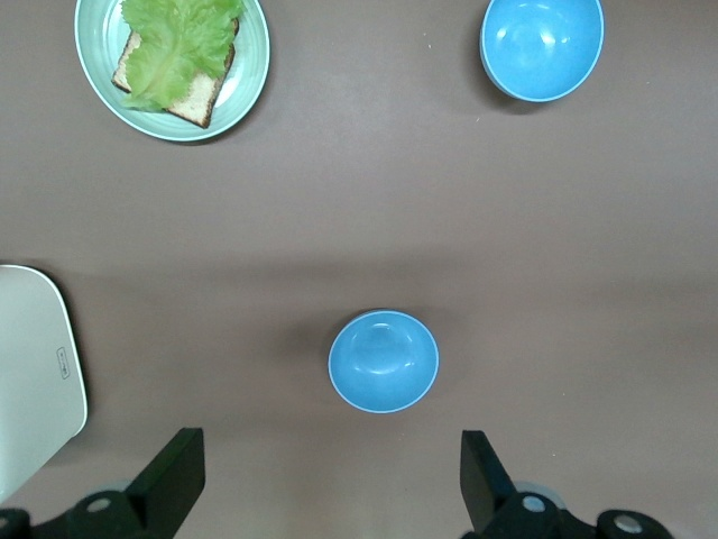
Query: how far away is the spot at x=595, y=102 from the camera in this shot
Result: That's 52 centimetres.
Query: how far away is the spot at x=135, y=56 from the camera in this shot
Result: That's 45 centimetres.
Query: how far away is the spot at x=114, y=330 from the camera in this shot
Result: That's 55 centimetres.
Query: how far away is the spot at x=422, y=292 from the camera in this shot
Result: That's 56 centimetres.
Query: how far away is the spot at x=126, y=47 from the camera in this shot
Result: That's 46 centimetres.
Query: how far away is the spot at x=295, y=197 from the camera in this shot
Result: That's 52 centimetres.
